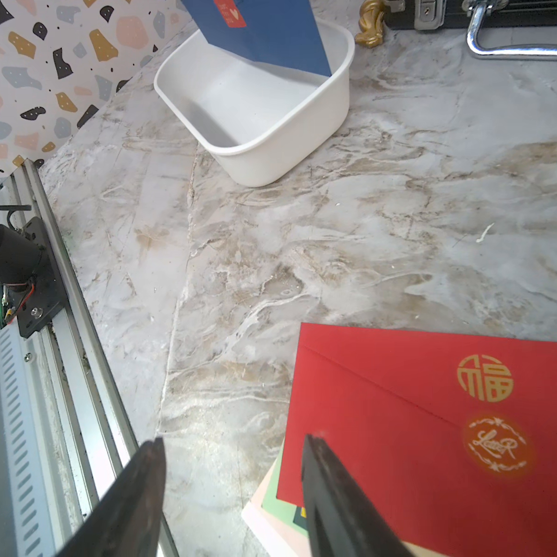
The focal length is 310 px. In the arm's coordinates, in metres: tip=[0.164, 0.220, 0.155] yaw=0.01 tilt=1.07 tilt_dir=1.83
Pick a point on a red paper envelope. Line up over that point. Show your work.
Red paper envelope: at (421, 458)
Going straight down, the gripper lands at: (320, 470)
Gap right in the picture ≈ 0.060 m
Gap up in the picture ≈ 0.004 m
Picture right, in the arm's axes = (cos(yaw), sin(yaw)) = (cos(0.01), sin(0.01)) = (1.000, 0.010)
Picture up, in the arm's axes = (-sin(yaw), cos(yaw)) = (-0.010, 1.000)
Move = gap right * picture right + gap up * picture up = 0.060 * (1.000, 0.010) + 0.004 * (-0.010, 1.000) = (0.060, 0.005) m
Target = tip + move = (0.164, 0.220) + (0.060, 0.005) = (0.224, 0.225) m
Distance to move = sqrt(0.060^2 + 0.005^2) = 0.060 m
Already lined up (within 0.02 m)? 0.060 >= 0.02, so no
